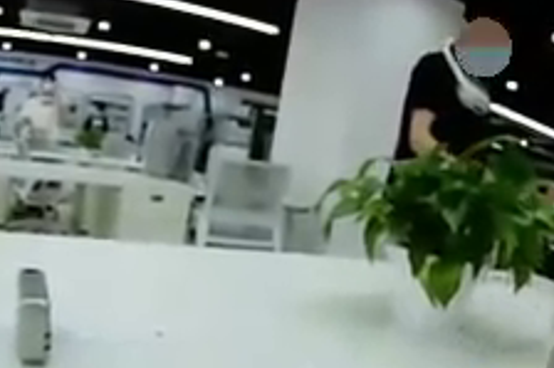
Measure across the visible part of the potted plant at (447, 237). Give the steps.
Real size ≈ 21.1 cm
Edge pixels: (427, 156), (461, 291)
Apparent size = √((461 - 427)² + (291 - 156)²) = 139 px
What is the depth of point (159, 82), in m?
5.17
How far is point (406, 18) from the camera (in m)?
3.15
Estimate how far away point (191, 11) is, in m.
4.85
